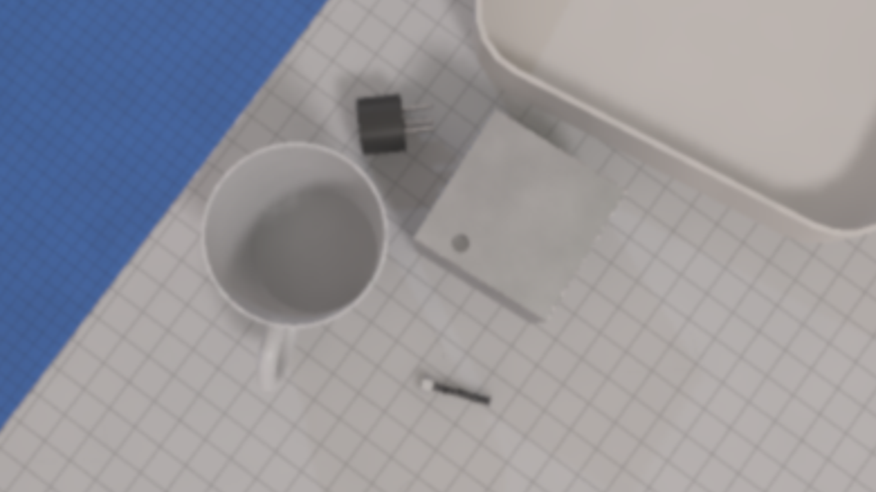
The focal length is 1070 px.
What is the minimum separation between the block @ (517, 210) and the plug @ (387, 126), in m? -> 0.025
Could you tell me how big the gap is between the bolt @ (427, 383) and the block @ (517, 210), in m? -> 0.047
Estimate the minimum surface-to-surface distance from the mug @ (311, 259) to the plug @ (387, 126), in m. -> 0.022
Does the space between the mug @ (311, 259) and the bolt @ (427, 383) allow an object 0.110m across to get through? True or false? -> false
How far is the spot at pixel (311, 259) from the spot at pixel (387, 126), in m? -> 0.089
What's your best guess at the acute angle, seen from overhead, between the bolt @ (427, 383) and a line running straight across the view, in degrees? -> 15
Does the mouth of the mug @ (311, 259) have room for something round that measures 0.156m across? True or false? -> false
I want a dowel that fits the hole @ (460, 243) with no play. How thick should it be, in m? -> 0.009
